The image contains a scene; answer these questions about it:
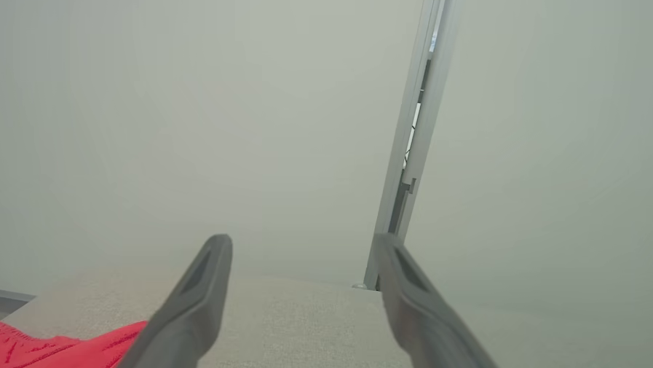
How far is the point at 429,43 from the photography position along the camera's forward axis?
0.71 meters

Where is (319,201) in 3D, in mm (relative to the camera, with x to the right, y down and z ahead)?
(-14, 38, 757)

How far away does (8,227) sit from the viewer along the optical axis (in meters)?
0.75

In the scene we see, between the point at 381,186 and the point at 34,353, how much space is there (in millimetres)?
625

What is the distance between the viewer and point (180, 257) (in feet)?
2.55

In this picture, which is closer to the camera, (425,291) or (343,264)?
(425,291)

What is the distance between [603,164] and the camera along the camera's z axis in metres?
0.75

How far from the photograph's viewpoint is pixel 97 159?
72.4 centimetres

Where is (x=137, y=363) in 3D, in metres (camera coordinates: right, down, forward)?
(-0.035, 0.033, 0.060)

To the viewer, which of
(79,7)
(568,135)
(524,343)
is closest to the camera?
(524,343)

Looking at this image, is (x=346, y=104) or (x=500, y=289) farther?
(x=500, y=289)

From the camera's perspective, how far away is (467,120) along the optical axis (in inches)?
28.96

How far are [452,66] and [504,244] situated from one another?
1.282 feet

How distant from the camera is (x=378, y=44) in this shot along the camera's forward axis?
27.57 inches

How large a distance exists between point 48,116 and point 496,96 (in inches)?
35.27

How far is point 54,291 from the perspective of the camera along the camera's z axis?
398 mm

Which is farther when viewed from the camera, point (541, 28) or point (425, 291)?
point (541, 28)

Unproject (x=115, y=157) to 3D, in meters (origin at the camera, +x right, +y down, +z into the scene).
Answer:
(-0.439, -0.057, 0.725)

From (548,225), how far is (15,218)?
46.20 inches

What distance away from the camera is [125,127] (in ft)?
2.34

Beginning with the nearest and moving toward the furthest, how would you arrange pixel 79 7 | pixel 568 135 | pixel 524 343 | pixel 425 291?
1. pixel 425 291
2. pixel 524 343
3. pixel 79 7
4. pixel 568 135

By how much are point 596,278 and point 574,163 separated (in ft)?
0.91

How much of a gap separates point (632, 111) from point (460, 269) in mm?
458
